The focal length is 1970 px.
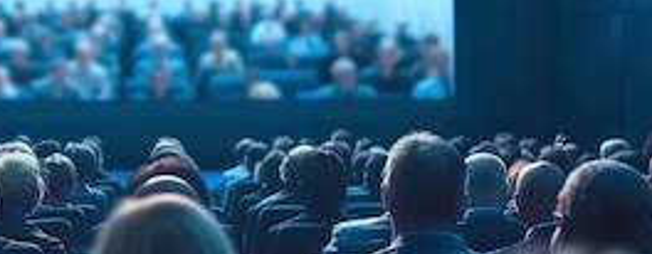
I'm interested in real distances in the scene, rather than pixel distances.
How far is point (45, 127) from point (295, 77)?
9.45 feet

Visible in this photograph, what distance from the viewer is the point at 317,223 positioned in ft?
25.7

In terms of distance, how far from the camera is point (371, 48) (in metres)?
22.3

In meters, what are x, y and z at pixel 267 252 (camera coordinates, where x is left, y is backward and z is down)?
(0.23, -7.87, 0.50)

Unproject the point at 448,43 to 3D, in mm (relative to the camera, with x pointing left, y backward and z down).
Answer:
(-1397, -22777, -964)

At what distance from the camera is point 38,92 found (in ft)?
71.3

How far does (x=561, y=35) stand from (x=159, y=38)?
4.76m

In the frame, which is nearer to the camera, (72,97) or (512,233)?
(512,233)

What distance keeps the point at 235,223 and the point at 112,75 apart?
11033 mm

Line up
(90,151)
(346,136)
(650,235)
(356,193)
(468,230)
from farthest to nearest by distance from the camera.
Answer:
(346,136)
(90,151)
(356,193)
(468,230)
(650,235)

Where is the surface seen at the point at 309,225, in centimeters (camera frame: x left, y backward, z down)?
(6, -727, 36)

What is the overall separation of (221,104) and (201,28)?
897 mm

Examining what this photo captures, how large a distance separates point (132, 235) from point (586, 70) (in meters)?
19.7

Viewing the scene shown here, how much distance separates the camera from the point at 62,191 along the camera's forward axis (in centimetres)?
997

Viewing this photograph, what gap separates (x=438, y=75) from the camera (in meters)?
22.6

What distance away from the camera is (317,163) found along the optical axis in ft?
25.7

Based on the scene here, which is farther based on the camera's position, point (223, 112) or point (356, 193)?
point (223, 112)

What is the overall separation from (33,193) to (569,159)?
11.0 feet

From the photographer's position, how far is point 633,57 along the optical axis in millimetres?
20351

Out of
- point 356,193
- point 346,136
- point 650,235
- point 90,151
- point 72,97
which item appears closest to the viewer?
point 650,235

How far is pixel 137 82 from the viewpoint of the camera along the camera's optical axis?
21959mm

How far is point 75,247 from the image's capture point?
8.42m
